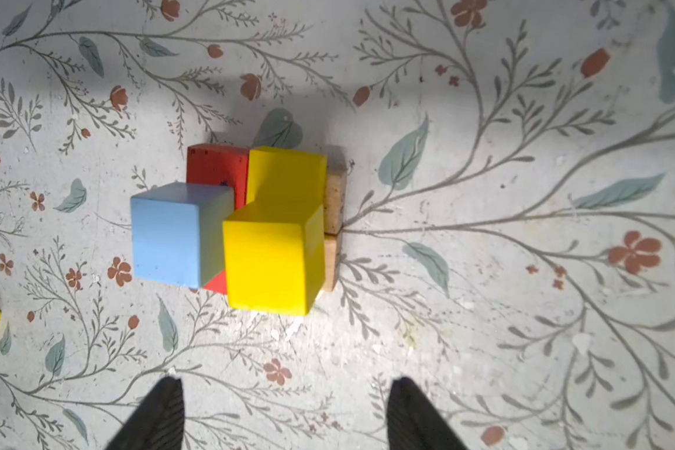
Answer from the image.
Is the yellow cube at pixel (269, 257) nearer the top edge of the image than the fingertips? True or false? true
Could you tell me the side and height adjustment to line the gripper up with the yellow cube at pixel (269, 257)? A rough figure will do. left by 4 mm and up by 6 mm
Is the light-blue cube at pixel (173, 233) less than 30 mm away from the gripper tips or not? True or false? false
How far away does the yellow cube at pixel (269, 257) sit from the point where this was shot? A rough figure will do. 131 mm
